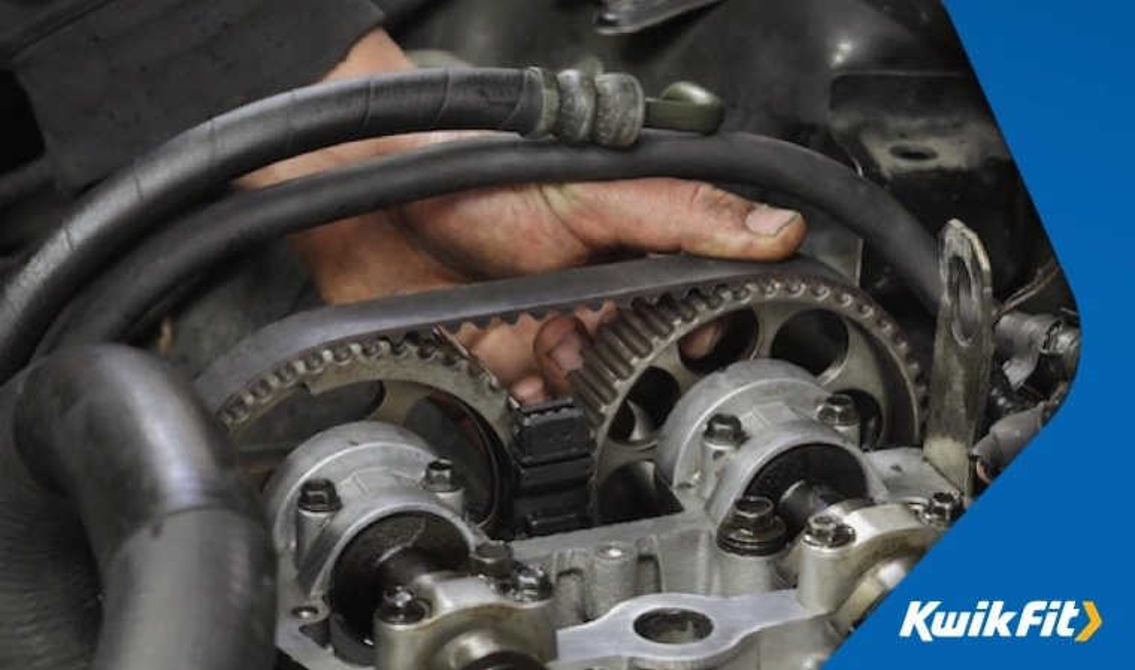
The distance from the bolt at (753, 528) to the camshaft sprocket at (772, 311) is 11.7 centimeters.
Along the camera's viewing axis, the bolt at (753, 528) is 77.1 centimeters out.
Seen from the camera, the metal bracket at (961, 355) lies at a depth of 75.2 centimeters.
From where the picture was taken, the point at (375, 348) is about 81.0 centimeters away.
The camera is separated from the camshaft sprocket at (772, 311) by 86.6 centimeters.
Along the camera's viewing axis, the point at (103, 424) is 67.8 centimeters out.
